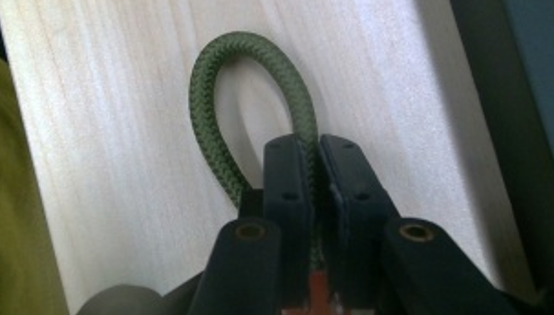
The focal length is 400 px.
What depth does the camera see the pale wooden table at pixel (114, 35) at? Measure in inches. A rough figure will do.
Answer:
around 5 in
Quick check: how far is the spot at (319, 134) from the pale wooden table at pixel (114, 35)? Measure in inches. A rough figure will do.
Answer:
around 3 in
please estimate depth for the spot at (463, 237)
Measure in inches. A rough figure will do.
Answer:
around 4 in
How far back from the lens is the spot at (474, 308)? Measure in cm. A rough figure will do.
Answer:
around 5 cm
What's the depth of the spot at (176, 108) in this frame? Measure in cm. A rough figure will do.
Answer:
around 12 cm
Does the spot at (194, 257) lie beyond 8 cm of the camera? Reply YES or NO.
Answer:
YES
